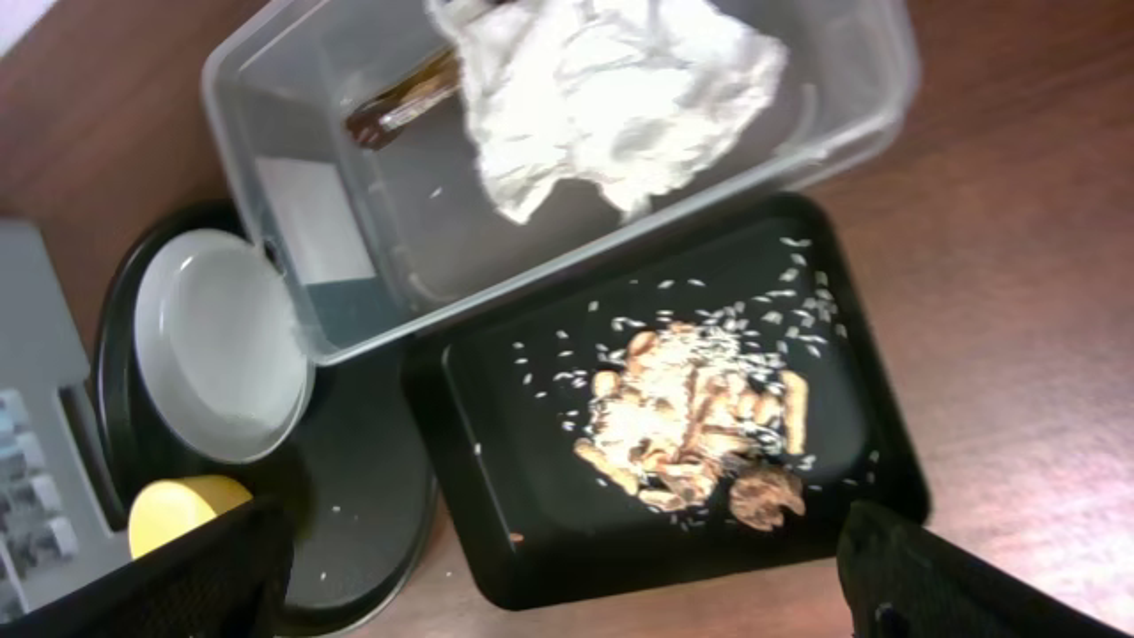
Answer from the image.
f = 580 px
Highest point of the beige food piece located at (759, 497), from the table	0.024 m
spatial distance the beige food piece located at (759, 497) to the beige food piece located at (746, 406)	0.050 m
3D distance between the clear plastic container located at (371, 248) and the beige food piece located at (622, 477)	0.226 m
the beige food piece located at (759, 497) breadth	0.038 m
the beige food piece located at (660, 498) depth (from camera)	0.358 m
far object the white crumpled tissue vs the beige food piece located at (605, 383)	The beige food piece
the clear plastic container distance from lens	0.390 m
